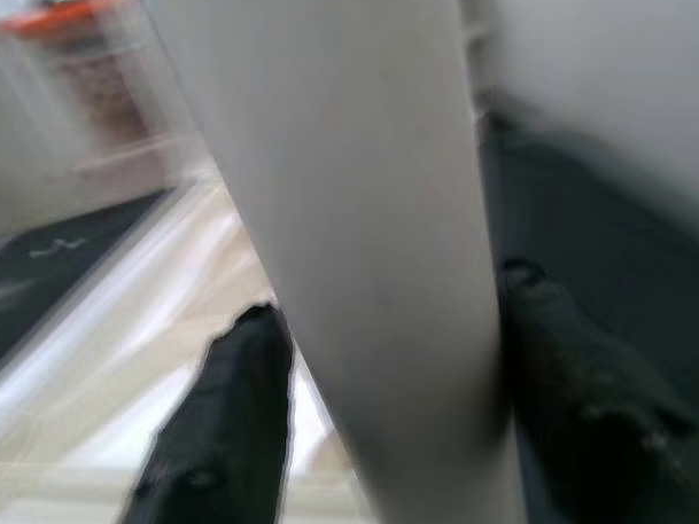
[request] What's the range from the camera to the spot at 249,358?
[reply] 7.3 centimetres
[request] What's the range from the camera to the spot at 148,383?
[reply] 29.4 centimetres
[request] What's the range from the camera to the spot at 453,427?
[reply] 7.7 centimetres
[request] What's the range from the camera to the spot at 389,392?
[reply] 7.3 centimetres
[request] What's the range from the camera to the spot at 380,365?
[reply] 7.1 centimetres
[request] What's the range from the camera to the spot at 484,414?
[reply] 7.9 centimetres
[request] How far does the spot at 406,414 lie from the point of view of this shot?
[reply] 7.5 centimetres
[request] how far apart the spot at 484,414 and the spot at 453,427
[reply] 0.6 centimetres
